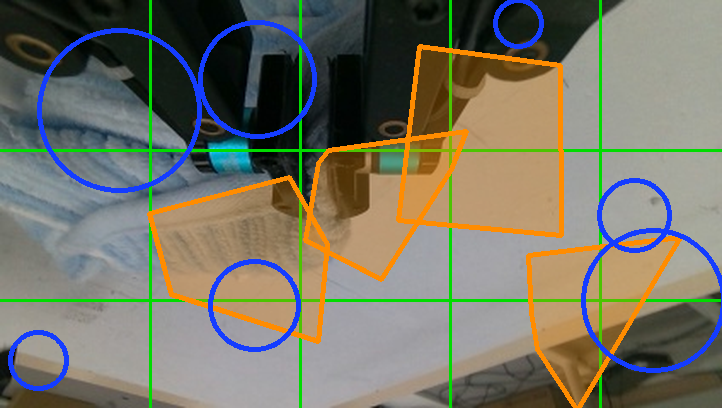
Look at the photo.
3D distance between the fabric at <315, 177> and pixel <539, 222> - 17.0 centimetres.
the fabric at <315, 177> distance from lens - 9.7 centimetres.
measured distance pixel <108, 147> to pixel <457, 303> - 24.7 centimetres.
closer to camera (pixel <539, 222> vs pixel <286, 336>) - Pixel <539, 222>.
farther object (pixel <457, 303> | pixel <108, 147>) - Pixel <457, 303>.
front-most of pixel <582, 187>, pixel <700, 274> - Pixel <582, 187>.
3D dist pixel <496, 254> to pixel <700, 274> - 14.4 centimetres.
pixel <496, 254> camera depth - 24.1 centimetres.
